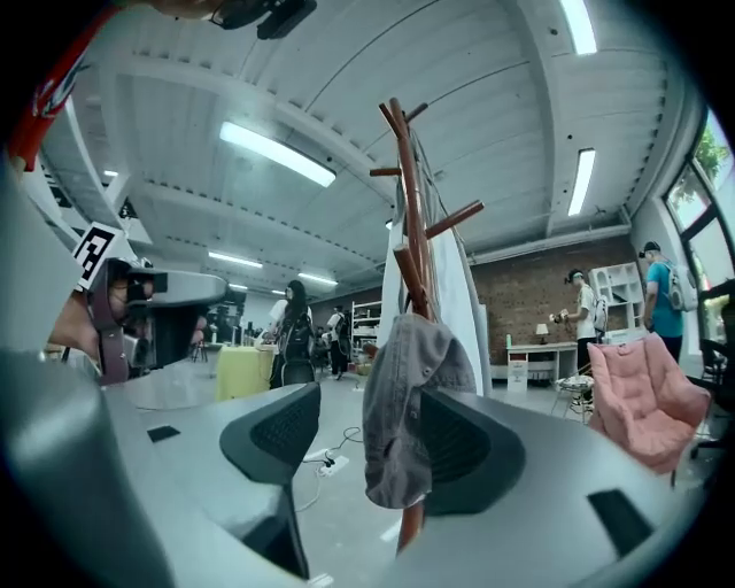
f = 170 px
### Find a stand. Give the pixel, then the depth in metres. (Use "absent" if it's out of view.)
[410, 208], 0.26 meters

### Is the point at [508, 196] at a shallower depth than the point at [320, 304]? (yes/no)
Yes

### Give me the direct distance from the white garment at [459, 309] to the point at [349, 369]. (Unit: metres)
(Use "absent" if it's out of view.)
About 4.89 meters.

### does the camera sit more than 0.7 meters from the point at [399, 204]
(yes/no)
No

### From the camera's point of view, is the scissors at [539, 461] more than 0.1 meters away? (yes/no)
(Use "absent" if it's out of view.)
absent

